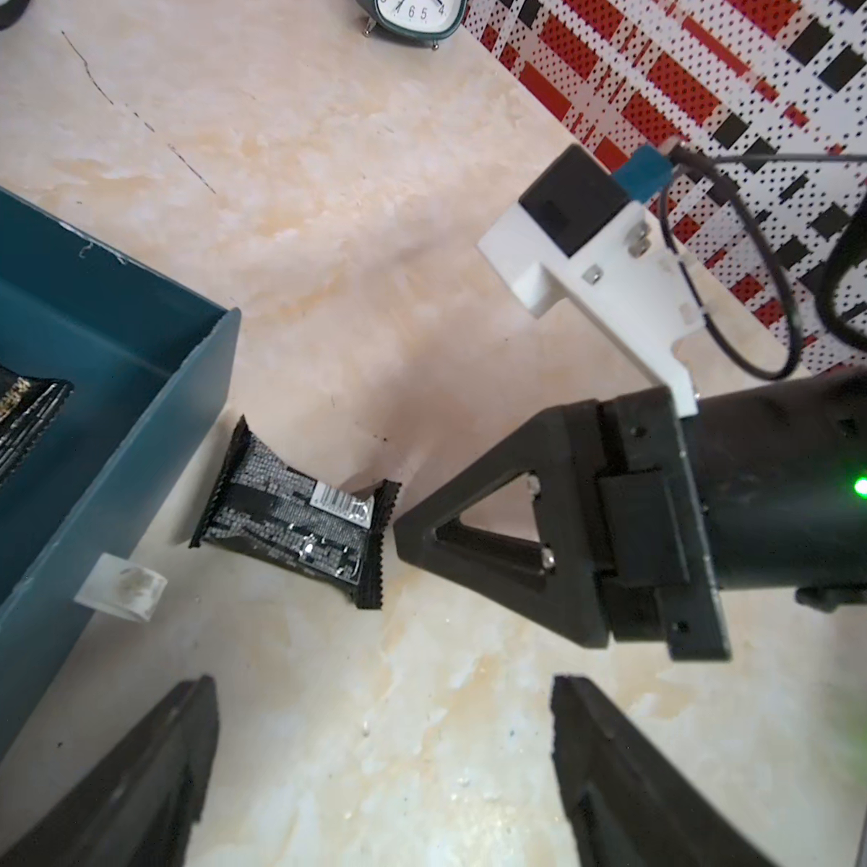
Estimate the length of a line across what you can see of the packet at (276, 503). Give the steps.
Physical span ≈ 7.2 cm
Edges: (216, 482), (381, 542)
Span in the image = sqrt((381 - 216)^2 + (542 - 482)^2) = 176 px
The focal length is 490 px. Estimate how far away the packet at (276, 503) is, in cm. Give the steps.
Depth = focal length * physical span / span in the image = 490 * 7.2 / 176 = 20.0 cm
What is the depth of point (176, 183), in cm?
27.9
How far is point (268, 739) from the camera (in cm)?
18.0
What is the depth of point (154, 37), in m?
0.328
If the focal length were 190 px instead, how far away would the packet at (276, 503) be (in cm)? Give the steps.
Depth = focal length * physical span / span in the image = 190 * 7.2 / 176 = 7.8 cm
